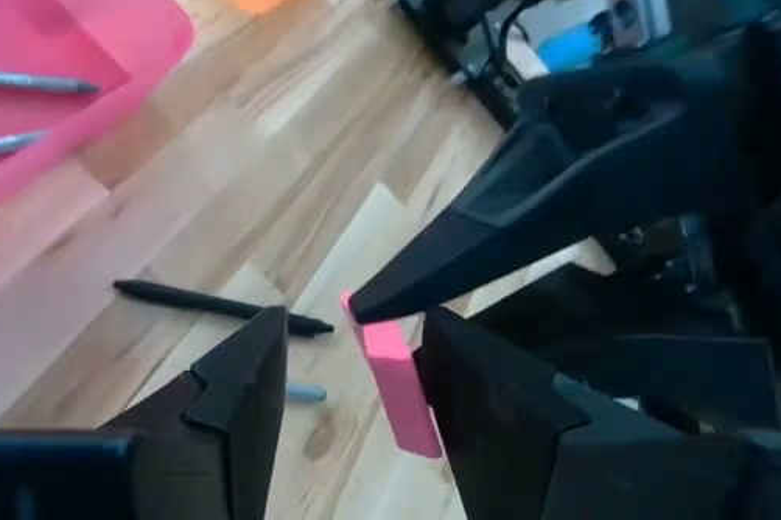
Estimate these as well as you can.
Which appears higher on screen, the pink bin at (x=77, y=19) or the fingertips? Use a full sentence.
The pink bin at (x=77, y=19) is higher in the shot.
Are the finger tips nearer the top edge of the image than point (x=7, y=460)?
Yes.
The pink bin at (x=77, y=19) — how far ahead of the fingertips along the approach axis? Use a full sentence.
Moving straight along its axis, the tool tip reaches the level of the pink bin after 9.8 inches.
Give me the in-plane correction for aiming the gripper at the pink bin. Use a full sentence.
To face the pink bin head-on, the hand should translate 6.4 inches to the left and 3.2 inches up.
